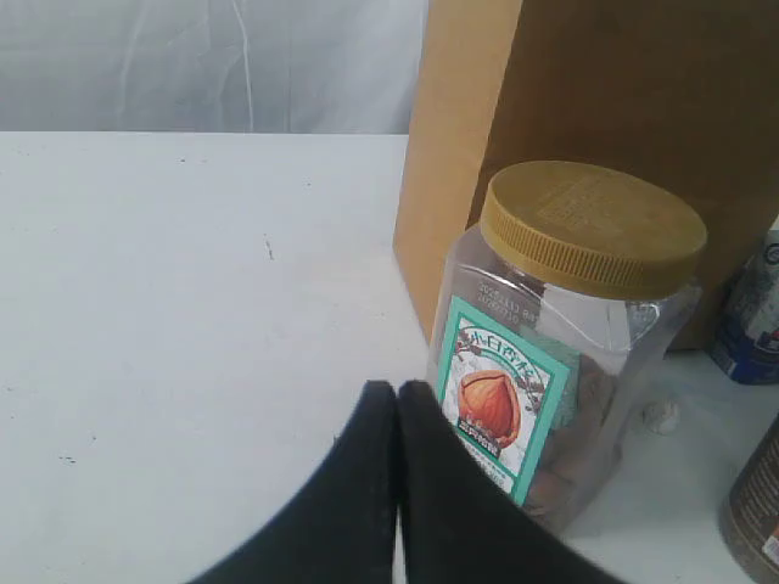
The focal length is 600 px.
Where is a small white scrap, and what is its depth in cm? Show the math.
Pixel: (661, 416)
Edge pixels: (660, 402), (660, 433)
Size in pixels = 433 - 402 = 31 px
Physical size ≈ 1.9 cm
Depth = focal length · physical size / size in pixels = 600 · 1.9 / 31 = 36.8 cm
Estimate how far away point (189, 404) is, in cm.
34.8
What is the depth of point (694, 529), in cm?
31.7
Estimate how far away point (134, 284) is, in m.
0.44
